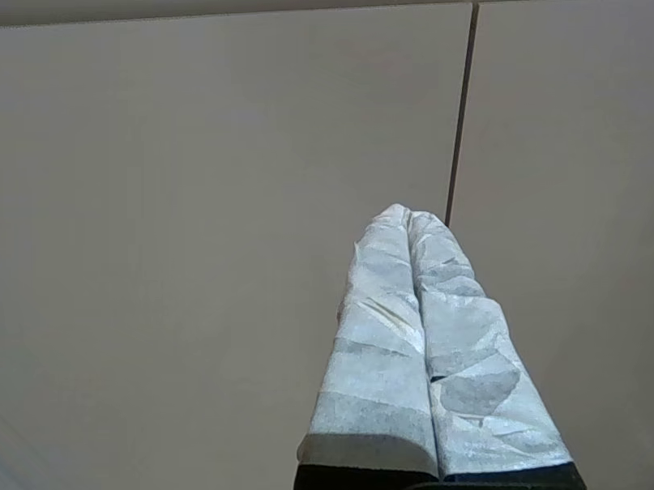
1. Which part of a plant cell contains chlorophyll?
The chloroplasts
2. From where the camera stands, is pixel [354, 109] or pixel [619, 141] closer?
pixel [354, 109]
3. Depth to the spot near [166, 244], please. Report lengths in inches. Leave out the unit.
14.9
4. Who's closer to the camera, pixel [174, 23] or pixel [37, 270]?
pixel [174, 23]
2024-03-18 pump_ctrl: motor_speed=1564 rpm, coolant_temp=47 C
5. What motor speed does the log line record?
The log line records a motor speed of 1564 rpm.
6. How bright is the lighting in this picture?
Fairly dim and muted
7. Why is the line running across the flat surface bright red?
The line isn't bright red; it is dark.
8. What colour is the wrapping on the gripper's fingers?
The wrapping on the fingers is white.
